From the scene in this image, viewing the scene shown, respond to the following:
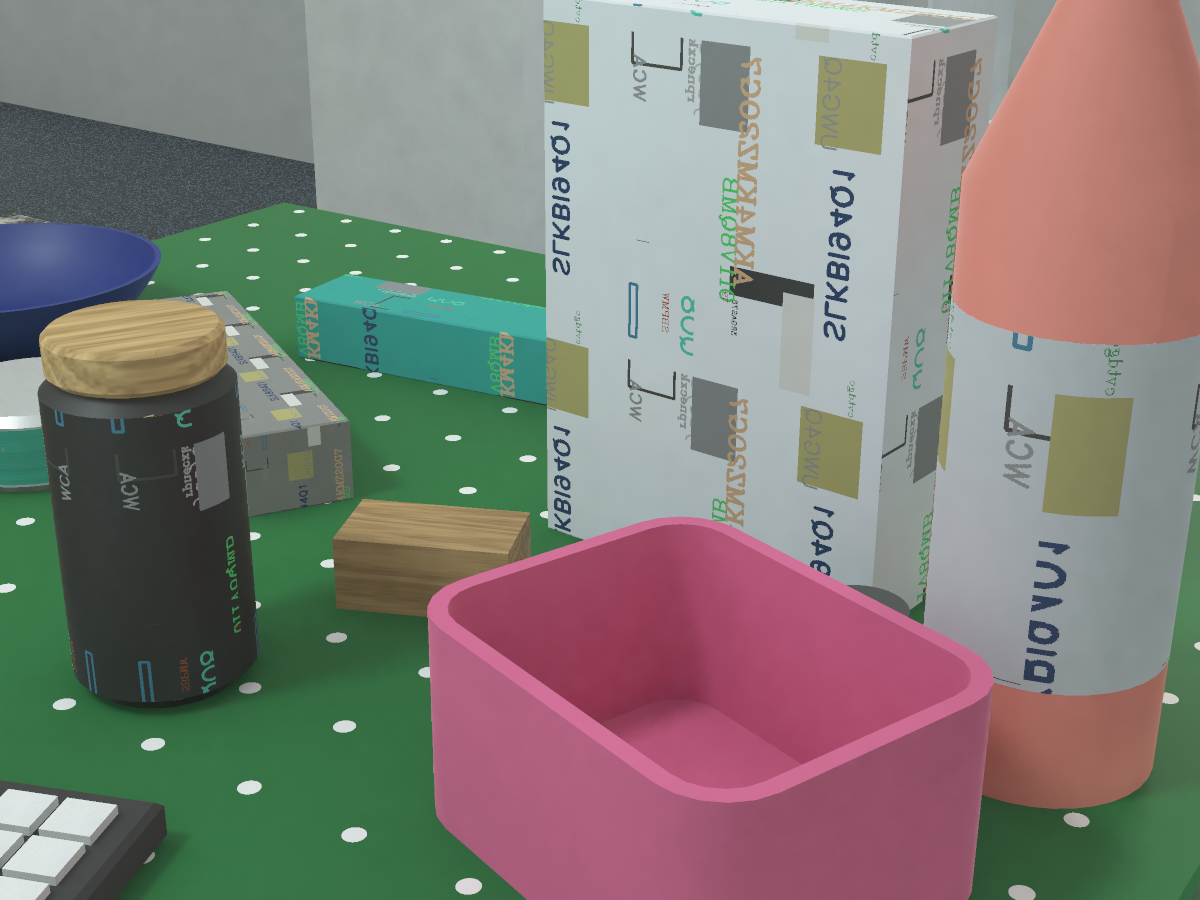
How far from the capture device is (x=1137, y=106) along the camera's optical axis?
1.494 ft

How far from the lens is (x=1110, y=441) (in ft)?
1.57

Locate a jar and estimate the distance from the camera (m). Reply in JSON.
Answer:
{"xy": [149, 500], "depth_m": 0.543}

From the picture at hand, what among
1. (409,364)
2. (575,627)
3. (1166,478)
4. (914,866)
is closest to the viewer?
(914,866)

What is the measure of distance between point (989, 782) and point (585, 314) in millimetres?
239

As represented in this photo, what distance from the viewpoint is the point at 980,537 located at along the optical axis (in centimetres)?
50.6

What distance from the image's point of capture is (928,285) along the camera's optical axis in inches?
23.25

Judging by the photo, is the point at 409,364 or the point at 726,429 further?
the point at 409,364

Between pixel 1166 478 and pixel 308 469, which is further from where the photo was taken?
pixel 308 469

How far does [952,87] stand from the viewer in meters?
0.57

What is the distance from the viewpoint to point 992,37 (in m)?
0.58

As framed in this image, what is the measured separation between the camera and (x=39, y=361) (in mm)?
794

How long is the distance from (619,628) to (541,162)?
6.008ft

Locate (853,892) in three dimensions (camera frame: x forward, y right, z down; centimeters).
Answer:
(44.5, 6.6, 11.5)

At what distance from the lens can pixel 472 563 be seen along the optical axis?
24.69 inches

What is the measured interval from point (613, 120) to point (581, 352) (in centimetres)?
9.4

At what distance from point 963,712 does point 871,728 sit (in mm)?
65

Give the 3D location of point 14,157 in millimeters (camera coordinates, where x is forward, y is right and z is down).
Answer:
(4694, -1601, -800)
